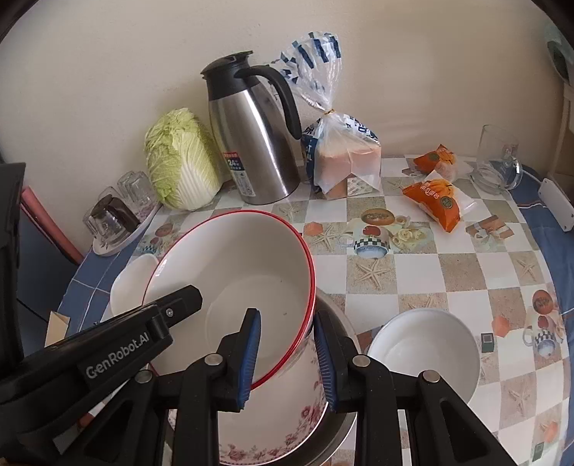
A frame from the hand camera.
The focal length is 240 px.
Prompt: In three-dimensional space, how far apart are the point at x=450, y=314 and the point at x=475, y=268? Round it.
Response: 13 cm

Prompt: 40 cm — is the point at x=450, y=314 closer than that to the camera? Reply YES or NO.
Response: YES

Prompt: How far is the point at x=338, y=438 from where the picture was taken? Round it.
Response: 12 cm

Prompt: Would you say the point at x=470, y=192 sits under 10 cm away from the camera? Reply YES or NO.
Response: NO

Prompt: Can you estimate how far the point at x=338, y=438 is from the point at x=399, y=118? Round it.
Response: 51 cm

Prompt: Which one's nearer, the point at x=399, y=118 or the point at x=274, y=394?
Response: the point at x=274, y=394

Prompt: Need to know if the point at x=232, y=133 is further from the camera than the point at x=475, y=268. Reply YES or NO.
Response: YES

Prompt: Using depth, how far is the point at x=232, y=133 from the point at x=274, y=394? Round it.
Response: 36 cm

